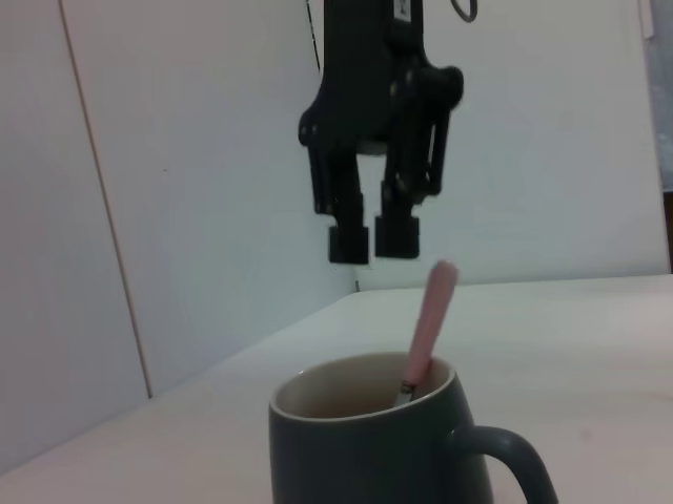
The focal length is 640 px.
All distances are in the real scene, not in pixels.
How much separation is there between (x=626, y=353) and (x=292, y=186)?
482 millimetres

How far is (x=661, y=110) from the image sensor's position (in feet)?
2.39

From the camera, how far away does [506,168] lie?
814mm

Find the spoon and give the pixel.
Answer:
(430, 316)

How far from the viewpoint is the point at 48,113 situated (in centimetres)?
57.3

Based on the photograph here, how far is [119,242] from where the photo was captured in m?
0.62

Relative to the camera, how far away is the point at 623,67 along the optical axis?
0.72 meters

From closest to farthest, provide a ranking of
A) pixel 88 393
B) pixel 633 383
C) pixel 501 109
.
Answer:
pixel 633 383, pixel 88 393, pixel 501 109

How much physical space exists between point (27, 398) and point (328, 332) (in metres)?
0.33

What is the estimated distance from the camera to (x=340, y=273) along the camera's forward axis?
0.94 m

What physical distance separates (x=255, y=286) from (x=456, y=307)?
0.24m

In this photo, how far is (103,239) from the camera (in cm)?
60.9

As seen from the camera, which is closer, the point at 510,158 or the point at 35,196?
the point at 35,196

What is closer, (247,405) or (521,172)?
(247,405)

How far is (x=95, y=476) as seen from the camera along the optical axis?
472 millimetres

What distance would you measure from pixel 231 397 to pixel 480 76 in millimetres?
500

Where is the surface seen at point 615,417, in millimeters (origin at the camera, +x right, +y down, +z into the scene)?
(177, 101, 401)

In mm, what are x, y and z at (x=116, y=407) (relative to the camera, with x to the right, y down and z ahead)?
(-201, 145, 608)

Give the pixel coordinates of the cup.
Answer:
(368, 442)
